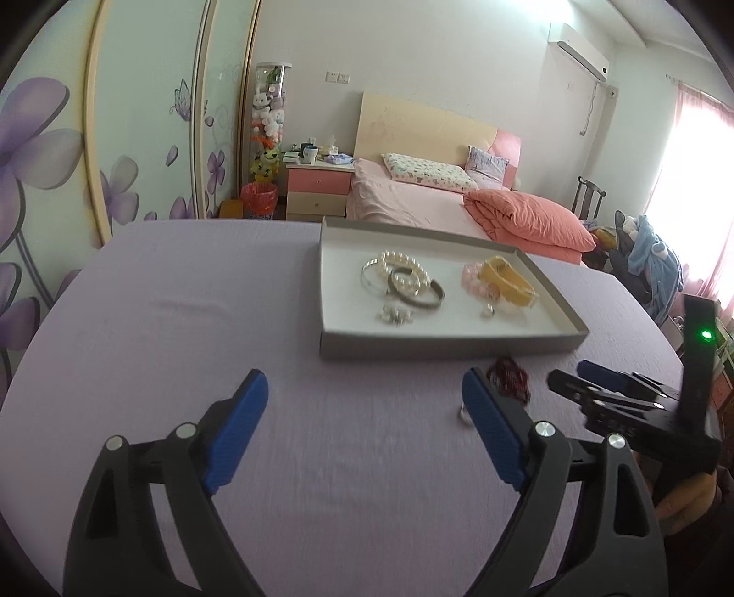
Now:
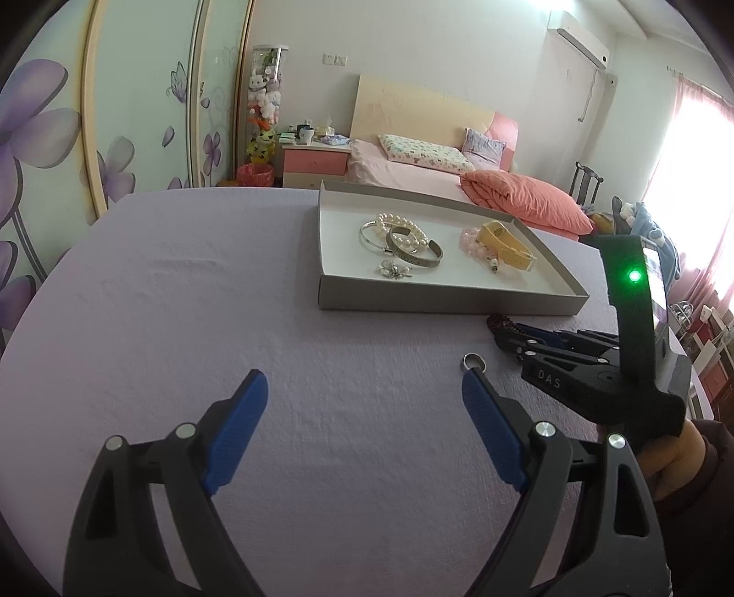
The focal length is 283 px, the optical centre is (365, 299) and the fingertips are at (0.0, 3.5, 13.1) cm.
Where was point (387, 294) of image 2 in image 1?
[388, 346]
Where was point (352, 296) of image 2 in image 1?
[352, 349]
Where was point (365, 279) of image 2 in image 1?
[366, 333]
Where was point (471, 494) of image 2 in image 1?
[461, 537]
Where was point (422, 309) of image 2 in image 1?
[422, 357]
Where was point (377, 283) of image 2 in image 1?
[378, 337]
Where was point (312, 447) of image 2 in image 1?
[314, 495]
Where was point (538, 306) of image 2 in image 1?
[540, 346]
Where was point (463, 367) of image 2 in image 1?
[460, 417]
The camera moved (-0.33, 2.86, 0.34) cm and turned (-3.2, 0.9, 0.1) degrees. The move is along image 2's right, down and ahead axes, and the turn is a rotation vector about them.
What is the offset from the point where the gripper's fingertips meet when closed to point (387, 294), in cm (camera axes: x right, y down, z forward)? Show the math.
Same point in image 1: (388, 346)
Lens distortion: small
With the camera's turn undone = (388, 346) rotated by (3.2, -0.9, -0.1) degrees = (383, 330)
Disparity in y = 330 - 294 = 36 px
Pixels from centre = 330 - 299 = 31 px
Depth = (focal length * move down - pixels from centre * move ahead) / disparity = (283 * 2.86 - 31 * 0.34) / 36 = (809.38 - 10.54) / 36 = 798.84 / 36 = 22.2 cm
Right of the camera = (x - centre x) * depth / focal length = (387 - 365) * 22.2 / 283 = 1.7 cm
Down from the camera = (y - centre y) * depth / focal length = (294 - 299) * 22.2 / 283 = -0.4 cm
From the fingertips = (right, down, depth) - fingertips = (1.7, -0.4, 22.2) - (0.0, 3.5, 13.1) = (1.7, -3.9, 9.1) cm
If I closed now, would that point be between the fingertips? no
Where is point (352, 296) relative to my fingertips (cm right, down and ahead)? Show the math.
Same point in image 1: (352, 349)
Lens distortion: small
With the camera's turn undone = (352, 349) rotated by (3.2, -0.9, -0.1) degrees = (348, 333)
Disparity in y = 333 - 296 = 37 px
Pixels from centre = 333 - 299 = 34 px
Depth = (focal length * move down - pixels from centre * move ahead) / disparity = (283 * 2.86 - 34 * 0.34) / 37 = (809.38 - 11.56) / 37 = 797.82 / 37 = 21.6 cm
Right of the camera = (x - centre x) * depth / focal length = (352 - 365) * 21.6 / 283 = -1.0 cm
Down from the camera = (y - centre y) * depth / focal length = (296 - 299) * 21.6 / 283 = -0.2 cm
From the fingertips = (right, down, depth) - fingertips = (-1.0, -0.2, 21.6) - (0.0, 3.5, 13.1) = (-1.0, -3.7, 8.5) cm
If I closed now, would that point be between the fingertips? no
